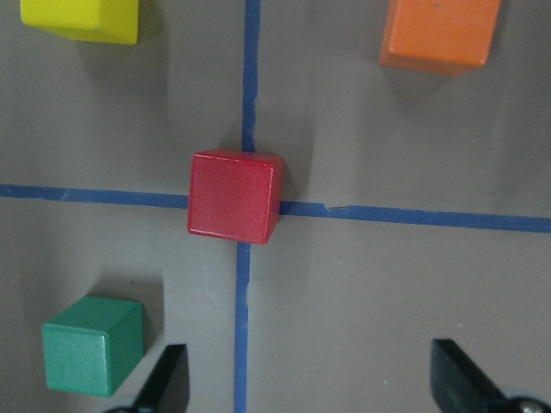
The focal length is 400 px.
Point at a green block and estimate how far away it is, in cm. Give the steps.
Pixel: (92, 340)
Opposite edges: (44, 346), (143, 346)
Size in pixels = 143 - 44 = 99 px
True size ≈ 6.7 cm
Depth = focal length * true size / size in pixels = 400 * 6.7 / 99 = 27.1 cm
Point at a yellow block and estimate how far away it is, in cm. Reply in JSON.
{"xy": [89, 21], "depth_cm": 22.2}
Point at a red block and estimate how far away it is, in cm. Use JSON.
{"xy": [236, 185], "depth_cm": 23.2}
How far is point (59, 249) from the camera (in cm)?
30.9
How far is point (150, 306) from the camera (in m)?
0.308
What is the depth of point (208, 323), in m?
0.305
